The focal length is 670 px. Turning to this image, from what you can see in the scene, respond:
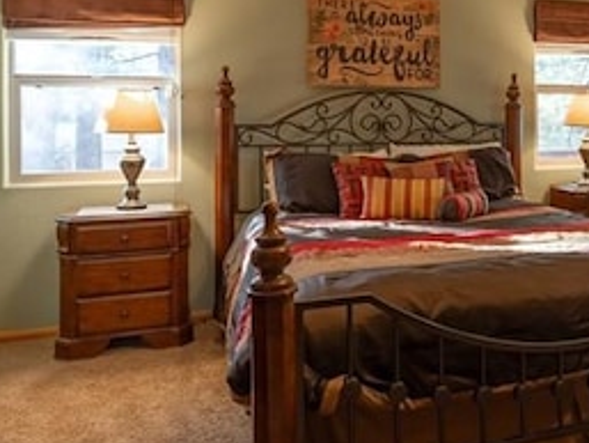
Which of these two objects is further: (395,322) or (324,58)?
(324,58)

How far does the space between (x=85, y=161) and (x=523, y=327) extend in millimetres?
2966

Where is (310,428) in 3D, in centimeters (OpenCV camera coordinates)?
(7, 58, 207)

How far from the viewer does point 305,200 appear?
12.2ft

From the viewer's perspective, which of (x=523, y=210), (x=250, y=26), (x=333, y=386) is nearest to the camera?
(x=333, y=386)

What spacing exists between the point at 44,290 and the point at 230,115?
139 cm

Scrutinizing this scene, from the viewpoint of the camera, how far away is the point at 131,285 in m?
3.85

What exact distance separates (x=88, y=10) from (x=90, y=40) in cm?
21

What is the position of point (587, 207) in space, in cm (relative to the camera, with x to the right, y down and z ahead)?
(195, -7, 421)

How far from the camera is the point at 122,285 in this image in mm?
3842

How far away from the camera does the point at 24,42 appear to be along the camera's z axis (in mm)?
4115

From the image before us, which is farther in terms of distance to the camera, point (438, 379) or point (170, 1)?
point (170, 1)

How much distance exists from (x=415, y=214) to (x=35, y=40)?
240 centimetres

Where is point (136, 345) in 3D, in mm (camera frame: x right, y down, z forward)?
(-790, 628, 3995)

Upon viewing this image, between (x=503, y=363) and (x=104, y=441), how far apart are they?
157 centimetres

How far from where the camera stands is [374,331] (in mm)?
2022

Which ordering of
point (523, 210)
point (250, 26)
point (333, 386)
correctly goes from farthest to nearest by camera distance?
1. point (250, 26)
2. point (523, 210)
3. point (333, 386)

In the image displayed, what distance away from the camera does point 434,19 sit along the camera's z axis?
4.31 m

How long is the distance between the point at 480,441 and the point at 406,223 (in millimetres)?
1351

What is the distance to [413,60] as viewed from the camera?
4.34m

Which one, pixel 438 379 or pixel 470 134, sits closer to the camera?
pixel 438 379

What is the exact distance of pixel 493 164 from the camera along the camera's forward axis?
391 centimetres

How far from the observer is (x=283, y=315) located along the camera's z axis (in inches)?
75.6
